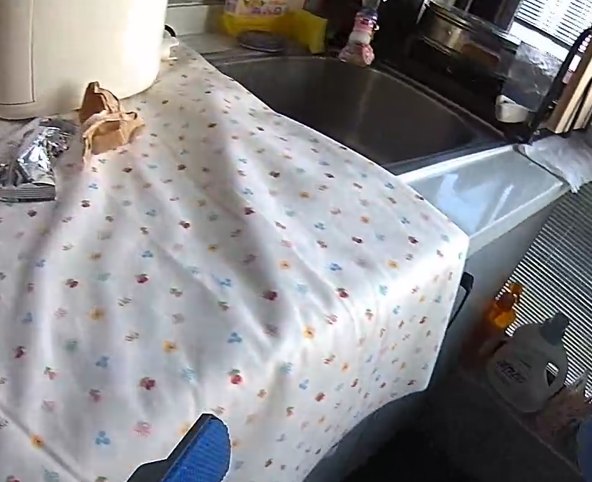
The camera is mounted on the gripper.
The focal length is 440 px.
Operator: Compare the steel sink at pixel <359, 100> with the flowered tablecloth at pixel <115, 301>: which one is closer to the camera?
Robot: flowered tablecloth
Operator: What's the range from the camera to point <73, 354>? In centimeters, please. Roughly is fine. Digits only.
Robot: 21
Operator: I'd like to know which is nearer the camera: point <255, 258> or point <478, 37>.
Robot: point <255, 258>
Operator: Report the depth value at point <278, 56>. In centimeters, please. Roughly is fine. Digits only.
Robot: 64
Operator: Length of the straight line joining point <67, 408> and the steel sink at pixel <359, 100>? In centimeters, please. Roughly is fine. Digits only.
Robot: 64
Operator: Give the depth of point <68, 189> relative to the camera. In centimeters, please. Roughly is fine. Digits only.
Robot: 30
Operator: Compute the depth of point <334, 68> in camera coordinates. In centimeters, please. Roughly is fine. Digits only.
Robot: 68
